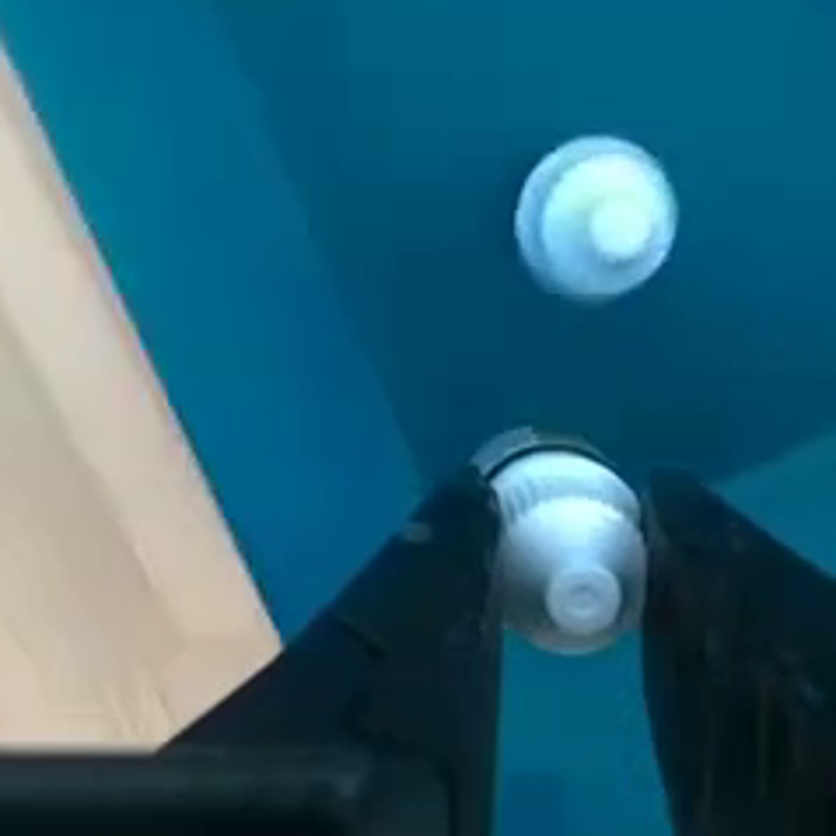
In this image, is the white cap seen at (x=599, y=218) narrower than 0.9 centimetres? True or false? False.
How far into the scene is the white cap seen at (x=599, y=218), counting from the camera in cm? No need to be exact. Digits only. 14
